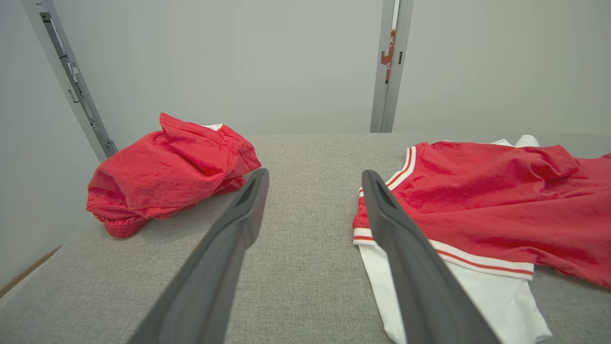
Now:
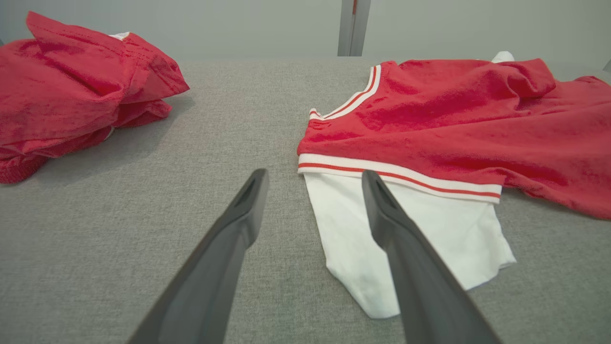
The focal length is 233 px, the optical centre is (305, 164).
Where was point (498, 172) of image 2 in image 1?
[529, 251]
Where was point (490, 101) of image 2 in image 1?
[517, 184]
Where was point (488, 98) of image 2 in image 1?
[515, 182]
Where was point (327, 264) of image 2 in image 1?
[385, 328]
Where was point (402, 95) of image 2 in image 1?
[437, 174]
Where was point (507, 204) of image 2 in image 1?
[541, 280]
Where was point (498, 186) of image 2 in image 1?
[530, 264]
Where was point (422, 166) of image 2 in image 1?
[461, 243]
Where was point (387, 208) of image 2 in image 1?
on the gripper
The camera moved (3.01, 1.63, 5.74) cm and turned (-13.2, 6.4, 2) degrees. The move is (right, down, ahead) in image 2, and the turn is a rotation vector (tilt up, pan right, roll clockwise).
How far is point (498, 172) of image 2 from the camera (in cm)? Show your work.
In image 1: (529, 251)
Lens distortion: too large to triangulate
Depth ~ 18.6 cm
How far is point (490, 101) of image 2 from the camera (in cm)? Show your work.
In image 1: (517, 184)
Lens distortion: too large to triangulate
Depth ~ 23.6 cm
